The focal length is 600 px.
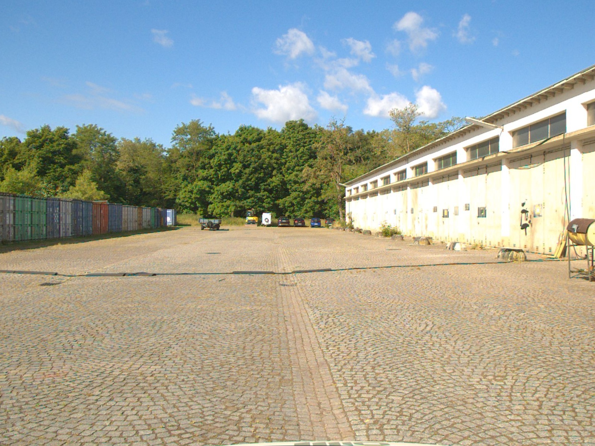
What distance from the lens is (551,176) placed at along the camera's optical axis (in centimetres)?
2158

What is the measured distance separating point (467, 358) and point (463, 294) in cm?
523

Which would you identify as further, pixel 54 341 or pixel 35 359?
pixel 54 341

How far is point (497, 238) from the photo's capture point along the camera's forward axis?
2669 centimetres

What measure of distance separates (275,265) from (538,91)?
11152 millimetres

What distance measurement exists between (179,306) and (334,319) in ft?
9.77

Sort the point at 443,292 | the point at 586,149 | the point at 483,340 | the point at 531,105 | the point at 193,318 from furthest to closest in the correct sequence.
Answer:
1. the point at 531,105
2. the point at 586,149
3. the point at 443,292
4. the point at 193,318
5. the point at 483,340

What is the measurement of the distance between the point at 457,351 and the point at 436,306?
10.8 ft

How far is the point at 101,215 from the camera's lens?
49480 mm

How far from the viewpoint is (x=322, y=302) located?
11290 millimetres

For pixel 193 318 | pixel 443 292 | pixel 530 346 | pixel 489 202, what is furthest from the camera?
pixel 489 202

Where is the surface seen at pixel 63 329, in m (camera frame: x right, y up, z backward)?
(-3.24, -1.41, -8.39)

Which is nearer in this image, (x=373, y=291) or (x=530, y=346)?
(x=530, y=346)

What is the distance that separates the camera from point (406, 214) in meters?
44.9

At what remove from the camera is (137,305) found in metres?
10.8

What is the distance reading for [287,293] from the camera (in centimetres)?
1294

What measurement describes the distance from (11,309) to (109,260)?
12.3 m

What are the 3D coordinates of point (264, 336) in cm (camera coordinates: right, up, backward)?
(-44, -144, -799)

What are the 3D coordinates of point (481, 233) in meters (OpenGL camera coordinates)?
(8.88, -0.51, -28.83)

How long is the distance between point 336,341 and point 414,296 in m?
4.46

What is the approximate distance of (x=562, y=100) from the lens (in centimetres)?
2036

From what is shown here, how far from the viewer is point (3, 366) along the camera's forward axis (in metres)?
6.34

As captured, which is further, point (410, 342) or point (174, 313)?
point (174, 313)
